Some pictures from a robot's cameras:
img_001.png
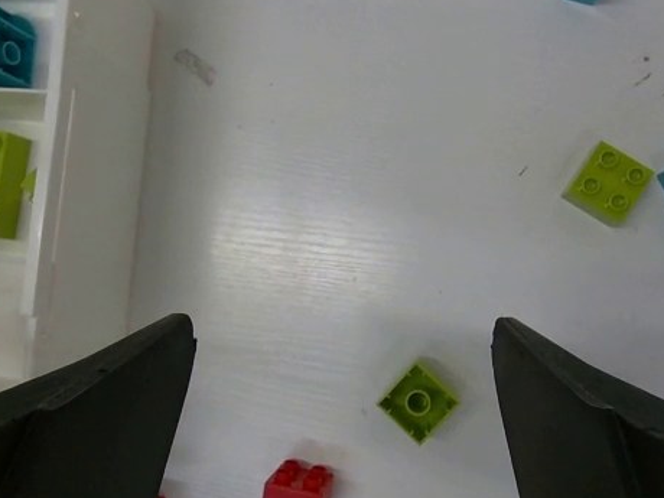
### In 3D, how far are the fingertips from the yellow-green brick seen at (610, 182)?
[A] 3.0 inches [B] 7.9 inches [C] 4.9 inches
[B] 7.9 inches

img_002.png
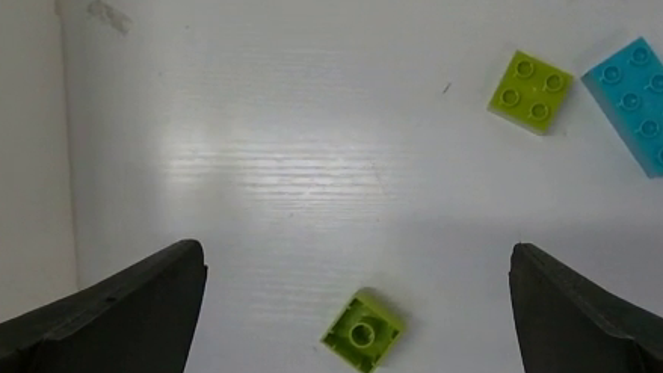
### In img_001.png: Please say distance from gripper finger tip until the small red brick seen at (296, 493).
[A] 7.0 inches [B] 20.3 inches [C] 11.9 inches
[A] 7.0 inches

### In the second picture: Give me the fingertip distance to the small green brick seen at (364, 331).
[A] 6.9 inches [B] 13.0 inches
[A] 6.9 inches

